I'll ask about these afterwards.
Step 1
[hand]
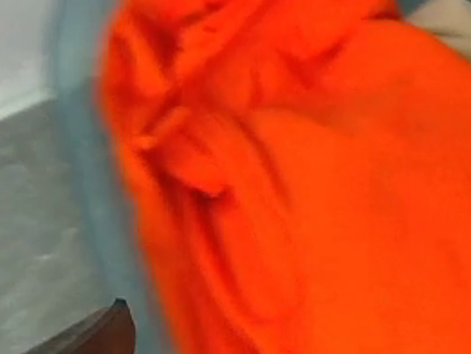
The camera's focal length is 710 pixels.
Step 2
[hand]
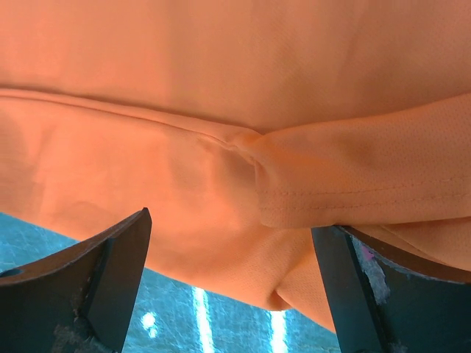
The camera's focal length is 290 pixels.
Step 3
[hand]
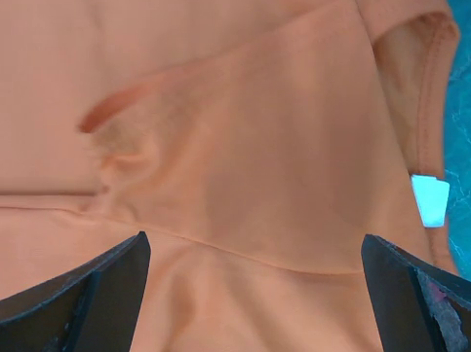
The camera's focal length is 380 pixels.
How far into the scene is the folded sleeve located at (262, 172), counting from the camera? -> 20.9 centimetres
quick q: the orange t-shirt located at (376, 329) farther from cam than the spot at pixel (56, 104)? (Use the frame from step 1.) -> No
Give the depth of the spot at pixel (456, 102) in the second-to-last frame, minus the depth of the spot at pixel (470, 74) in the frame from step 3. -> -7.7 centimetres
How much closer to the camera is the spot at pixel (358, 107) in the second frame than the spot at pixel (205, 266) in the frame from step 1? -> 17.6 centimetres
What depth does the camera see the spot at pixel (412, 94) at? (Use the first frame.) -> 29.5 centimetres
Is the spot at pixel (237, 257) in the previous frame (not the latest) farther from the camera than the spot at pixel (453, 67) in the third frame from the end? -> No
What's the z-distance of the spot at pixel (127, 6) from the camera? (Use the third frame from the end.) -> 32.5 centimetres
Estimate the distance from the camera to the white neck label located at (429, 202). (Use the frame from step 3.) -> 19.4 centimetres
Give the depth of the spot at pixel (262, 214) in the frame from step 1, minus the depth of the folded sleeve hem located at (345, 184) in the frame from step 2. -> 17.4 centimetres
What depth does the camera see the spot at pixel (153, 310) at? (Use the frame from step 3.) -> 22.1 centimetres
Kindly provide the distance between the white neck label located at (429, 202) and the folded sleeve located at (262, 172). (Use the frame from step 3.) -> 9.0 centimetres
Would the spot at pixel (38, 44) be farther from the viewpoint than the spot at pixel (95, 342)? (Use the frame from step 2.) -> Yes
